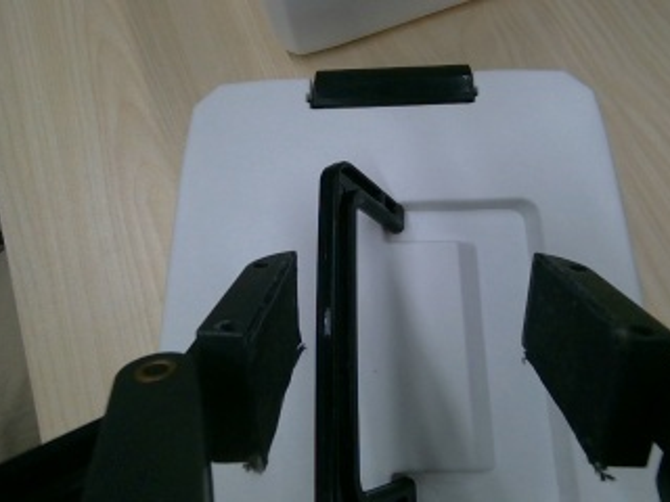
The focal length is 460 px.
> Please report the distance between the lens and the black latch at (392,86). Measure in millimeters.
That's 190 millimeters.
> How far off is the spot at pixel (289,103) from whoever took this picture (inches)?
Roughly 7.7 inches from the viewpoint.
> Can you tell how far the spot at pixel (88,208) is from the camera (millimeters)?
Depth: 223 millimeters.
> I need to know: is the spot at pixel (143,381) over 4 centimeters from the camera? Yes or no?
Yes.
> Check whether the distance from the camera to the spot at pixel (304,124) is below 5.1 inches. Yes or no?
No.
